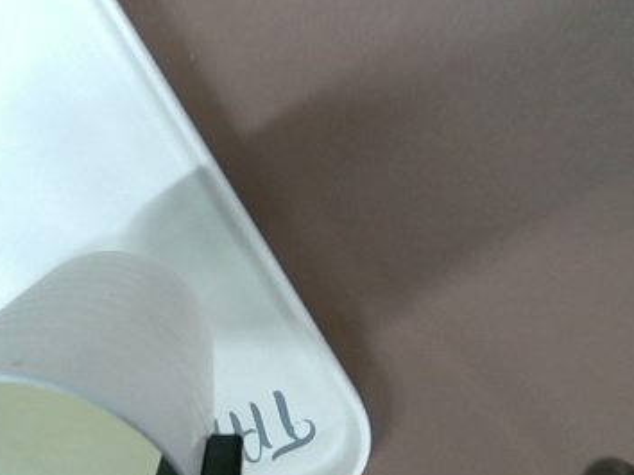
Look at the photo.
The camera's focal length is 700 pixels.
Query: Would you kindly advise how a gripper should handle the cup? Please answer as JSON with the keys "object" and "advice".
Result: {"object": "cup", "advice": "Grip it gently by its sides and keep it upright in case there is something inside."}
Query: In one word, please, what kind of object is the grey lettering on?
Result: Tray
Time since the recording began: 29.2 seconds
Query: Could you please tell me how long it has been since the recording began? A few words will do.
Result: 29.2 seconds
Query: Out of point (590, 425) and point (407, 122), which is closer in?
Result: point (407, 122)
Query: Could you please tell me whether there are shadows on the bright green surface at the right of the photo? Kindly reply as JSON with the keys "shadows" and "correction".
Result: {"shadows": true, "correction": "The surface is brown, not bright green."}
Query: i need the depth for point (265, 117)
In centimetres, please. Digits only.
Result: 22.1
Query: Estimate the distance that separates point (586, 65) and the white cup at (58, 368). In centimetres, please. Digits only.
Result: 17.3
Query: Distance of the white cup at (58, 368) from the lens in centimetres? Digits only.
Result: 12.6
